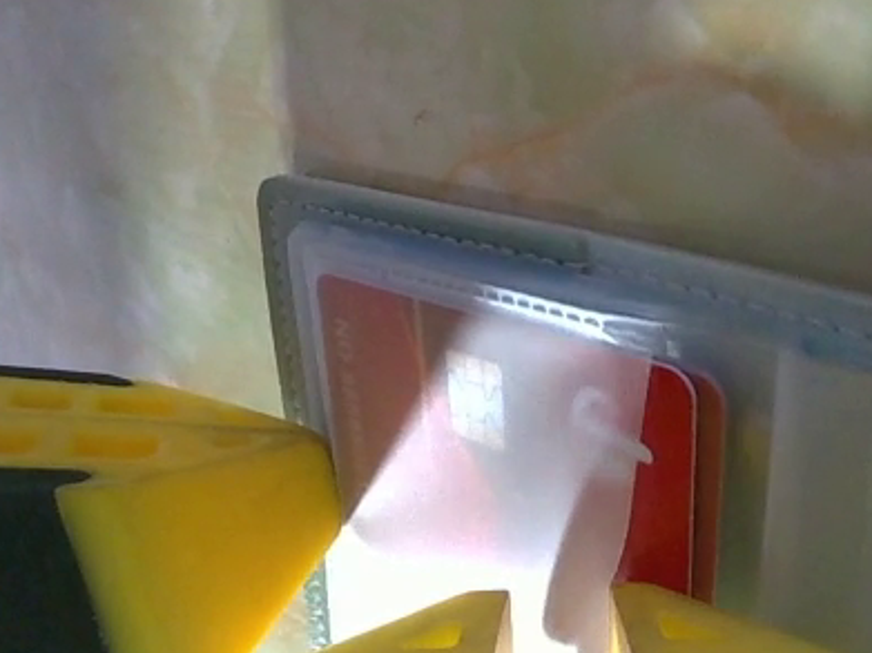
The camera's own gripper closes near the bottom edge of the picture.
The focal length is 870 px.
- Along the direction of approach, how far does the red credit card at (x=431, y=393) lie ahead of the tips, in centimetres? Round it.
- 2 cm
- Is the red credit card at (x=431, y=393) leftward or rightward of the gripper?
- left
